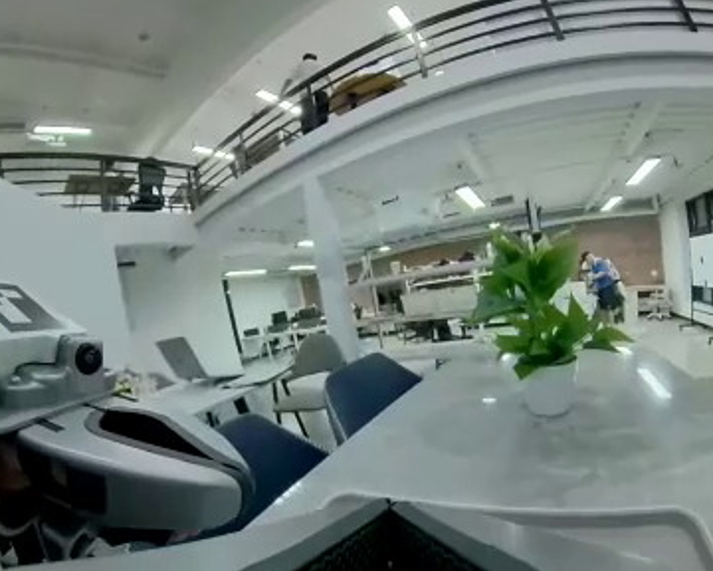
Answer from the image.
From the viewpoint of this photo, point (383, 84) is 3.09 metres away.
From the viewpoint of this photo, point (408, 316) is 2.90 metres away.
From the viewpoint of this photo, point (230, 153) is 4.42 metres away.
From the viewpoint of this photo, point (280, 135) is 3.90 metres away.
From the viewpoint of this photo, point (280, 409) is 1.74 metres away.
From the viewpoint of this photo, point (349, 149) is 2.98 metres away.
